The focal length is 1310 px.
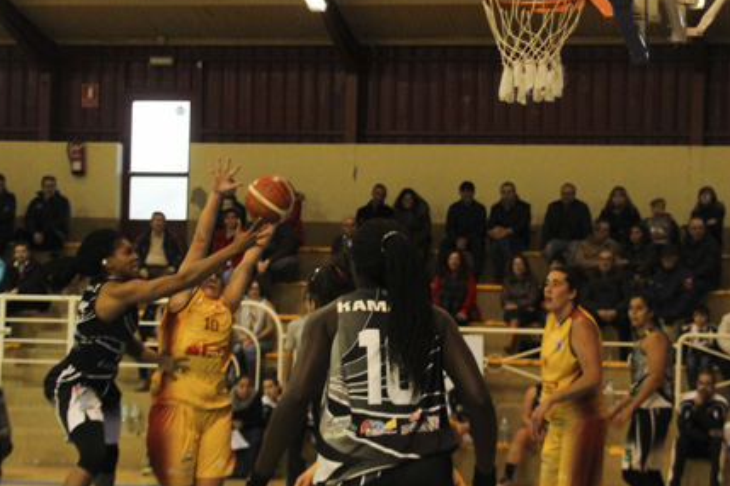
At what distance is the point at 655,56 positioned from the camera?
68.6 ft

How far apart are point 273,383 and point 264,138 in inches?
379

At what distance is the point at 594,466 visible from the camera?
311 inches

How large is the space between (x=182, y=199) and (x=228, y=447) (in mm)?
15174

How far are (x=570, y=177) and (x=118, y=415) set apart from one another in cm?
1358

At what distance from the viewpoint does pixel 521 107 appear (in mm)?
21540

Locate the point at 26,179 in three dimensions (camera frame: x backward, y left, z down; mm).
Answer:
(-21606, 5542, -1043)

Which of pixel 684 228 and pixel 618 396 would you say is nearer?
pixel 618 396

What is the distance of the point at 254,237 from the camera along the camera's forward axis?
6123 millimetres

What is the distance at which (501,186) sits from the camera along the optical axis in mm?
19723

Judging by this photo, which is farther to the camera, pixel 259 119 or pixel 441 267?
pixel 259 119

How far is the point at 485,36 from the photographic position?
21358 mm

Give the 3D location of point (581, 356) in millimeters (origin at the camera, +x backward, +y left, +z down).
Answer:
(-7582, -1263, 661)

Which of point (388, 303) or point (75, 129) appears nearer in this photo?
point (388, 303)

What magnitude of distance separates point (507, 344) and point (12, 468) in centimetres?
610

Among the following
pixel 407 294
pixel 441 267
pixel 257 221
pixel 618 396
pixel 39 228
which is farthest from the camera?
pixel 39 228

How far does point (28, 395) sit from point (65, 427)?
356 inches

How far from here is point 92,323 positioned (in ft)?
23.1

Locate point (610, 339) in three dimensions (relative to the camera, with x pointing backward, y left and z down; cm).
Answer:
(-1637, -309, 121)

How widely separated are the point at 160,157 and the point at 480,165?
570 cm

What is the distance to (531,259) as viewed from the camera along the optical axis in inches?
757

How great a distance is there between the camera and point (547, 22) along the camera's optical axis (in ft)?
39.2

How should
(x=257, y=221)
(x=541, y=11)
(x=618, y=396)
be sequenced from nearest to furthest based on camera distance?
(x=257, y=221), (x=541, y=11), (x=618, y=396)
